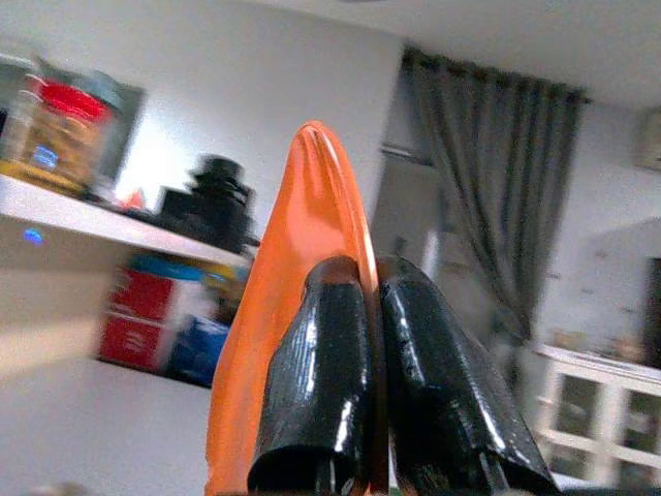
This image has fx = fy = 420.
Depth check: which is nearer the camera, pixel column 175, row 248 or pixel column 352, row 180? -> pixel column 352, row 180
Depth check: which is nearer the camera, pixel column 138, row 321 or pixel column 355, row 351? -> pixel column 355, row 351
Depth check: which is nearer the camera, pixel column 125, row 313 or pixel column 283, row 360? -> pixel column 283, row 360
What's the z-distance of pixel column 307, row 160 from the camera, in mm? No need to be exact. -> 141 mm
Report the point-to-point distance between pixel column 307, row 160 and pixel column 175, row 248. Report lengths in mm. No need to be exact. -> 704 mm
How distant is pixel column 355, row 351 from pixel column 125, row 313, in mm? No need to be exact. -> 1019 mm
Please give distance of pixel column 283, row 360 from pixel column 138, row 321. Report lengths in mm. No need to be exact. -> 999 mm
